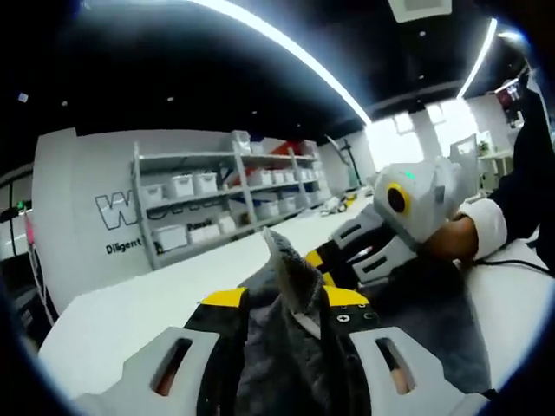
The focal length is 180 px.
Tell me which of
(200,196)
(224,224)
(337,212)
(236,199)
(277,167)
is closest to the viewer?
(337,212)

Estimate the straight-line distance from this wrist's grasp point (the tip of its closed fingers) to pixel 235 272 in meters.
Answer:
0.415

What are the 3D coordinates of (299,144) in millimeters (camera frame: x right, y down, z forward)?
(562, -1927, 5357)

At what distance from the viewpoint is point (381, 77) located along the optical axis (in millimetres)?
2733

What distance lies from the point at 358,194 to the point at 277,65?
86.71 inches

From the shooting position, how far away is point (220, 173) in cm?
311.2

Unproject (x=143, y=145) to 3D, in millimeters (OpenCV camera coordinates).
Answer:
(-2087, -950, 2100)

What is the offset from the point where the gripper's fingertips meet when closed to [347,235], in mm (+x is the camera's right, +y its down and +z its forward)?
(75, -20, 67)

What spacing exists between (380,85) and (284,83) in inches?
93.40

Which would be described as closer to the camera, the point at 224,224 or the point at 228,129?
the point at 224,224

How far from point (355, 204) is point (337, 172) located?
498.9 centimetres

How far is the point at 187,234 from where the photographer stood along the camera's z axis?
2.203 meters

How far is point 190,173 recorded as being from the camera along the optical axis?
2.653 meters

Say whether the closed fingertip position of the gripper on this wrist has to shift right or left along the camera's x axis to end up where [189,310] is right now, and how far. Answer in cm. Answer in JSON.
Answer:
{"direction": "left", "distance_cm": 18.1}

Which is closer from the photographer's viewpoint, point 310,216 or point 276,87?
point 310,216

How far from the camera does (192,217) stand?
258.0cm

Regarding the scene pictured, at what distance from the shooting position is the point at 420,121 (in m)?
3.741

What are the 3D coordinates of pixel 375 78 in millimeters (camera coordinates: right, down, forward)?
(1978, -2723, 2787)

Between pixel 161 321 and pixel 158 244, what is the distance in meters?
2.061

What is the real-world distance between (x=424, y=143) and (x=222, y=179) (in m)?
5.314

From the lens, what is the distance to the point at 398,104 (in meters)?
4.012

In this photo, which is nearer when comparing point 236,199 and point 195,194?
point 195,194

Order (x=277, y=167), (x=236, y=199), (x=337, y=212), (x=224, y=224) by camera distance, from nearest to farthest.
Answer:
(x=337, y=212)
(x=224, y=224)
(x=236, y=199)
(x=277, y=167)

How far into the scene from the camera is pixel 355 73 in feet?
8.575

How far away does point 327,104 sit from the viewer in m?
3.628

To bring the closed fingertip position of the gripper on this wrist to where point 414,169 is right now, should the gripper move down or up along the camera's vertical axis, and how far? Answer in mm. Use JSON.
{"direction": "up", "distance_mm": 83}

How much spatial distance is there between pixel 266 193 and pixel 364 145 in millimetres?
3623
